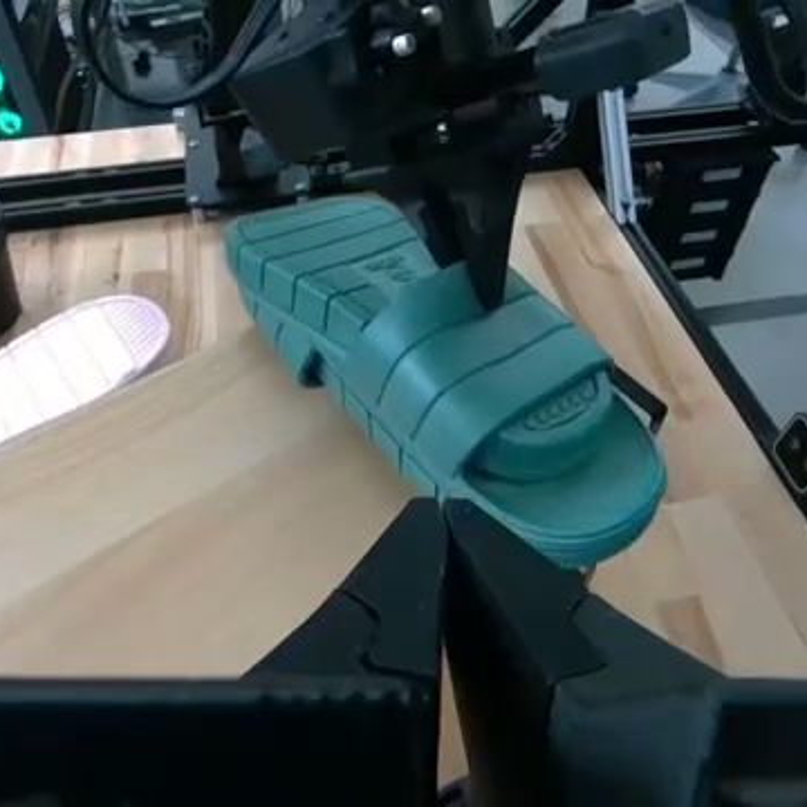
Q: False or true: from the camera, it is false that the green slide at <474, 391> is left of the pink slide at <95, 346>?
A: True.
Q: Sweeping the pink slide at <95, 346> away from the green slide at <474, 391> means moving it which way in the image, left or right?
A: Left.
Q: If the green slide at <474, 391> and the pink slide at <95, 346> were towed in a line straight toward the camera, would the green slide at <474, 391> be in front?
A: Yes.
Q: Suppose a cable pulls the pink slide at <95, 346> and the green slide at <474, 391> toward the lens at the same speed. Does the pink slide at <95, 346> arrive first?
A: No.
